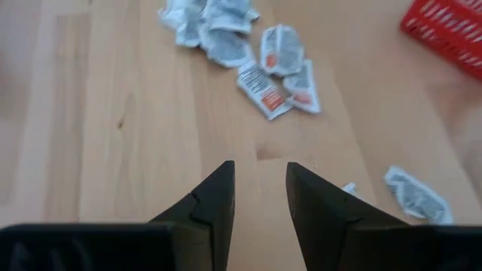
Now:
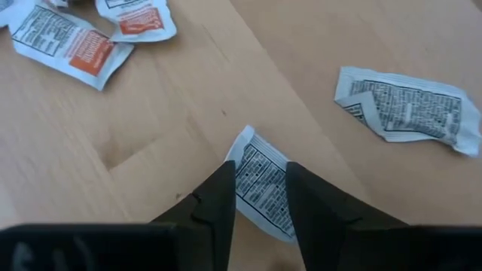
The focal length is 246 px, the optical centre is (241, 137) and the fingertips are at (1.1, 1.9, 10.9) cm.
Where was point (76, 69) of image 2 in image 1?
[263, 104]
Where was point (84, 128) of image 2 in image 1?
[254, 133]
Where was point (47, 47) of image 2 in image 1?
[253, 87]
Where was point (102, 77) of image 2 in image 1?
[273, 114]
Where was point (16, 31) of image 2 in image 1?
[241, 73]
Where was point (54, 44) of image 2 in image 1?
[257, 88]
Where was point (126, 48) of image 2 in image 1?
[288, 106]
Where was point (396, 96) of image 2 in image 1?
[415, 190]
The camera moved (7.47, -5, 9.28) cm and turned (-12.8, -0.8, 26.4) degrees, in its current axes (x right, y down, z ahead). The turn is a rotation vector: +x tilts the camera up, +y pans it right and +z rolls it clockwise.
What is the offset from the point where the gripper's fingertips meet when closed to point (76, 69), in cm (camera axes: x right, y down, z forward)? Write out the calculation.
In image 1: (263, 104)
Lens distortion: small
Corrected for the turn = (263, 104) rotated by (12.8, 0.8, -26.4) degrees = (237, 40)
Parallax in x = 237 − 76 = 161 px
Pixels from centre = 237 − 241 = -4 px
Depth = (focal length × move right − pixels from centre × move ahead) ÷ parallax = (246 × 7.47 − (-4) × 9.28) ÷ 161 = (1837.62 − (-37.12)) ÷ 161 = 1874.74 ÷ 161 = 11.6 cm
Right of the camera ≈ -7.9 cm
Down from the camera ≈ -3.3 cm
Offset = (right, down, depth) − fingertips = (-7.9, -3.3, 11.6) − (1.1, 1.9, 10.9) = (-9.0, -5.2, 0.7) cm
Is that point where the fingertips would close? no
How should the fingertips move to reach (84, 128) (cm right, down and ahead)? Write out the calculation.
In image 1: (254, 133)
Lens distortion: small
Corrected for the turn = (254, 133) rotated by (12.8, 0.8, -26.4) degrees = (242, 72)
Parallax in x = 242 − 84 = 158 px
Pixels from centre = 242 − 241 = 1 px
Depth = (focal length × move right − pixels from centre × move ahead) ÷ parallax = (246 × 7.47 − 1 × 9.28) ÷ 158 = (1837.62 − 9.28) ÷ 158 = 1828.34 ÷ 158 = 11.6 cm
Right of the camera = (x − centre x) × depth ÷ focal length = (84 − 241) × 11.6 ÷ 246 = -7.4 cm
Down from the camera = (y − centre y) × depth ÷ focal length = (128 − 137) × 11.6 ÷ 246 = -0.4 cm
Offset = (right, down, depth) − fingertips = (-7.4, -0.4, 11.6) − (1.1, 1.9, 10.9) = (-8.5, -2.3, 0.7) cm
Is that point where the fingertips would close? no
